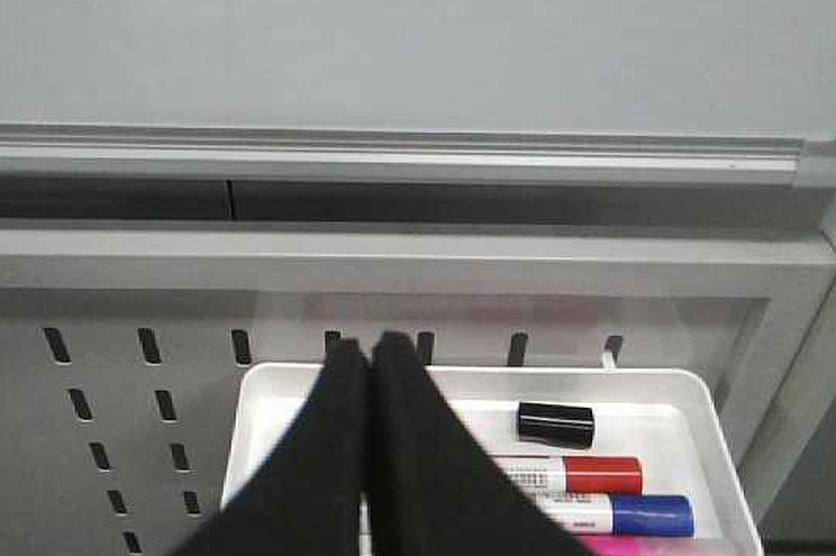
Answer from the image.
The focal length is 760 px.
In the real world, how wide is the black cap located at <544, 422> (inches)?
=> 0.6 inches
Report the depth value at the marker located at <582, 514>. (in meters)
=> 0.304 meters
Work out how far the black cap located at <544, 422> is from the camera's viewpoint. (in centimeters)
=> 33.6 centimeters
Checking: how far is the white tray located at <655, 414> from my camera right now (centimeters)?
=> 34.4 centimeters
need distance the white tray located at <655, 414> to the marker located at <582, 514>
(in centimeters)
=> 6.5 centimeters
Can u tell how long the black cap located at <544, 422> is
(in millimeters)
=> 32 millimeters
